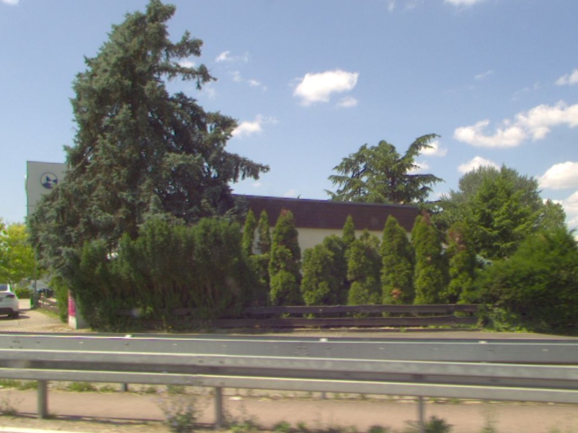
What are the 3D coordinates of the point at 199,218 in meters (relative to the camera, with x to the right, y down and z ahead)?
(-2.65, 0.07, 18.39)

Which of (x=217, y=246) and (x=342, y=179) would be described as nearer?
(x=217, y=246)

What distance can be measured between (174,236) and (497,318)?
854 centimetres

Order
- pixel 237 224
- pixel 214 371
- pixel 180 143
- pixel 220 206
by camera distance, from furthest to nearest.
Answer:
pixel 220 206, pixel 180 143, pixel 237 224, pixel 214 371

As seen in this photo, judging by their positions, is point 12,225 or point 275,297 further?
point 12,225

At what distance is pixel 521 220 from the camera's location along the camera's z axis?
143 ft

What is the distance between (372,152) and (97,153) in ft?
81.5

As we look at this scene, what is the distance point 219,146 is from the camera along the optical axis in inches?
794

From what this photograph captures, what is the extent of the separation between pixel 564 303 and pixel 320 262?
254 inches

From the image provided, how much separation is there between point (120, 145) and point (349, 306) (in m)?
9.04

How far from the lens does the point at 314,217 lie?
24.0 m

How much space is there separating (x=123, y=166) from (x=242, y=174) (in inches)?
160

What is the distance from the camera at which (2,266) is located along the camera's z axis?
3815 centimetres

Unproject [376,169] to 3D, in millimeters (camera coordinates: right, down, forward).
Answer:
(5621, -2870, 39208)

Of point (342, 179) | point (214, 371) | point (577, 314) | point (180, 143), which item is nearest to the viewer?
point (214, 371)

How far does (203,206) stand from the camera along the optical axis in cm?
1869

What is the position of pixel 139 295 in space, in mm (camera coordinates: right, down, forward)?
(-4093, 2098, 16839)

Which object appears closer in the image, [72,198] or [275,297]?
[275,297]

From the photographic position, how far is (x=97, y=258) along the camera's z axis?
1650cm

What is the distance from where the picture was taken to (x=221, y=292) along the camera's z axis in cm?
1613

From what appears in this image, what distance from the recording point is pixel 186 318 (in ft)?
53.8

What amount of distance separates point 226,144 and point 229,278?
5.61m

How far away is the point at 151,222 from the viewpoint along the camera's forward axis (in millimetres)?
16062
